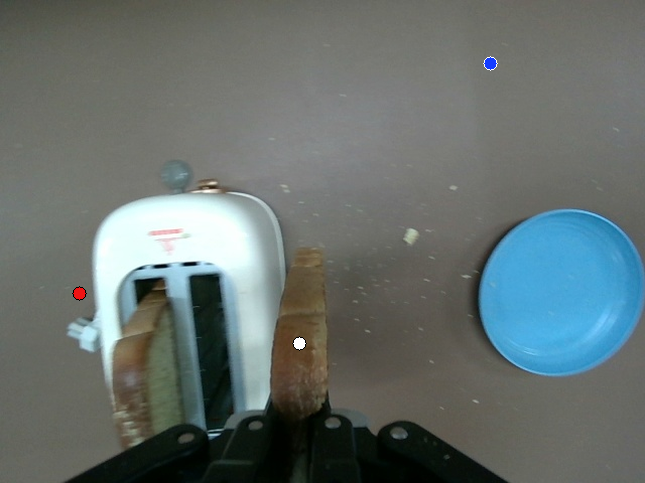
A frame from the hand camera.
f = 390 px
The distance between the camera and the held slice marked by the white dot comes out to 12.2 cm.
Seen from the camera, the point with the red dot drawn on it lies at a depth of 44.8 cm.
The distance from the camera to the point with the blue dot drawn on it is 44.2 cm.
